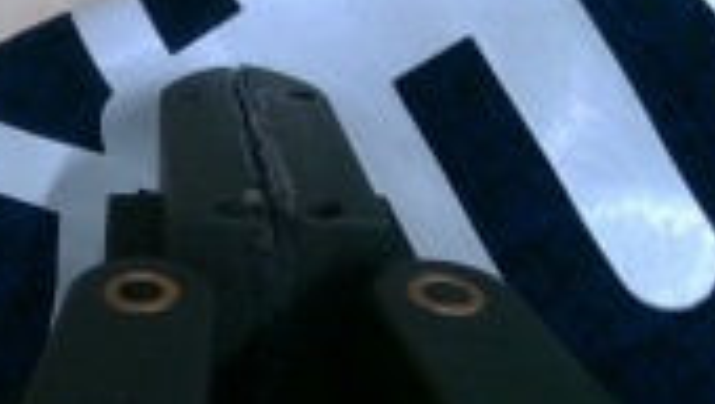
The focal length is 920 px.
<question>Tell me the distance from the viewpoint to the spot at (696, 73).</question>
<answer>13.7 centimeters</answer>
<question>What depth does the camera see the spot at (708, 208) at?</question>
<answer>13.5 centimeters</answer>
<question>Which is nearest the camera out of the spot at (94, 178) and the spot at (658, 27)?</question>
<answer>The spot at (94, 178)</answer>
